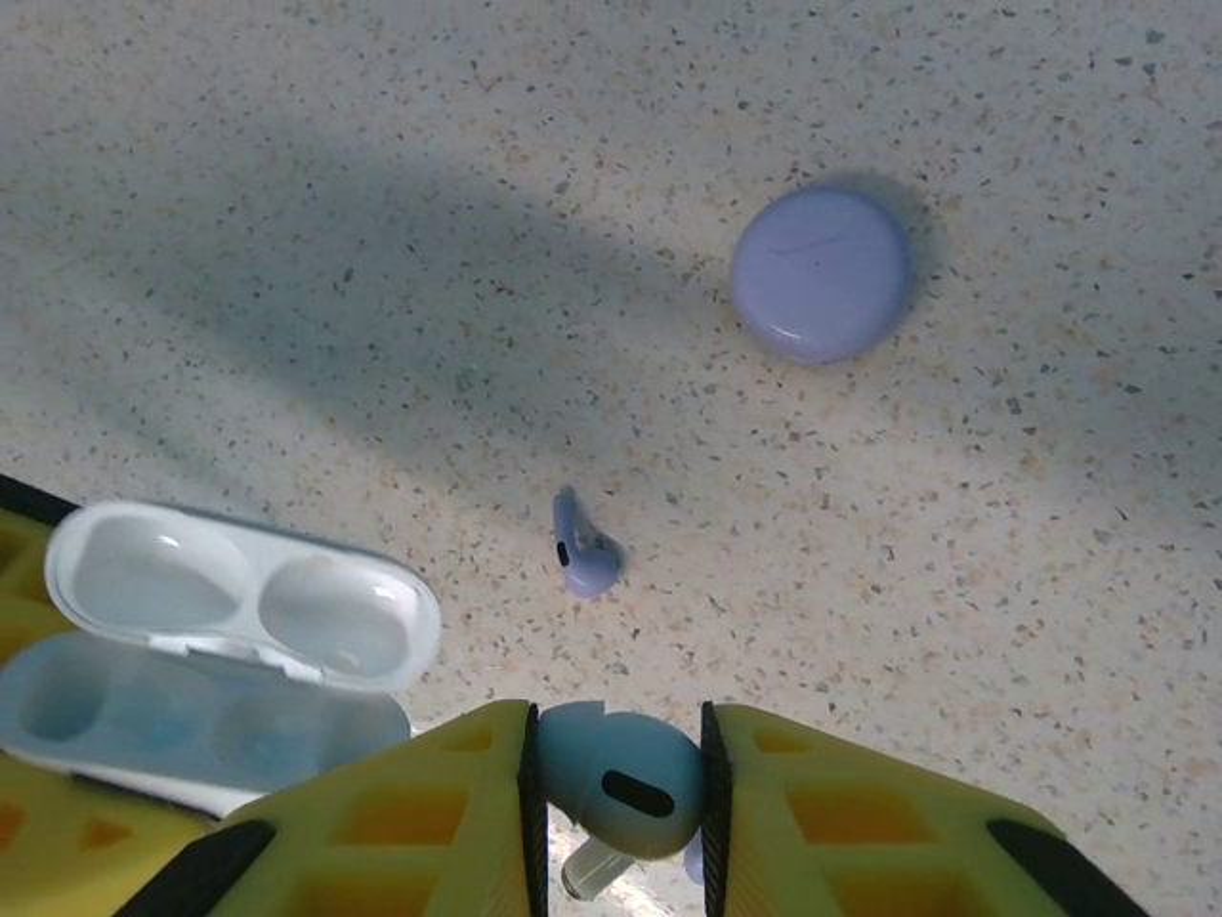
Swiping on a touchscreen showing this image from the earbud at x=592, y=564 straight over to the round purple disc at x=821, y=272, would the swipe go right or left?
right
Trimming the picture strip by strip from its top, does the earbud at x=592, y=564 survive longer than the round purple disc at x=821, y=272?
yes
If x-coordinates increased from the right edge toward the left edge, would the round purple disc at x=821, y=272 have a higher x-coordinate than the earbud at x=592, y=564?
no
